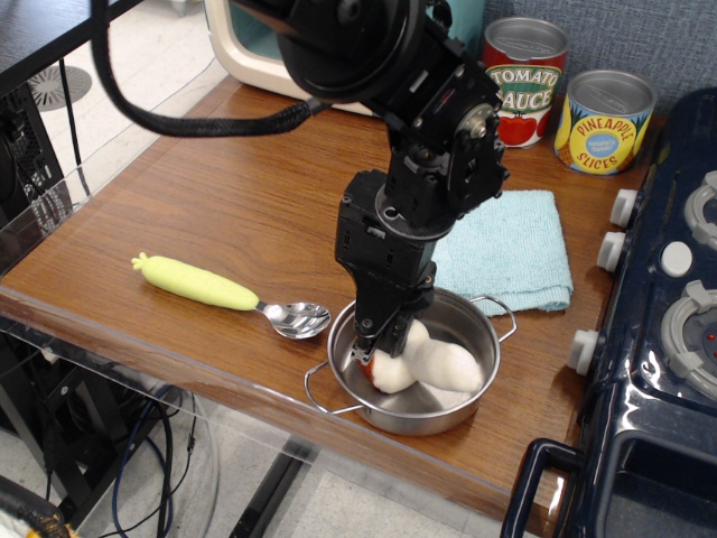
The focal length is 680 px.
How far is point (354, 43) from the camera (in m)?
0.19
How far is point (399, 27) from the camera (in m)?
0.19
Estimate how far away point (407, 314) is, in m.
0.36
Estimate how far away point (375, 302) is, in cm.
34.5
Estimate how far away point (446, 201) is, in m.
0.31
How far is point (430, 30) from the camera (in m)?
0.23
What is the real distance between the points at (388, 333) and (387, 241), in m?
0.06
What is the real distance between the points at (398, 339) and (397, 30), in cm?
20.4
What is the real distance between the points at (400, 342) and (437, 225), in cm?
8.3
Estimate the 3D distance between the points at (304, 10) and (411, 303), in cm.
25.6
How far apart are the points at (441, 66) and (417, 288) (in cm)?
17.8
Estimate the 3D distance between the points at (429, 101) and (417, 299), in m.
0.18
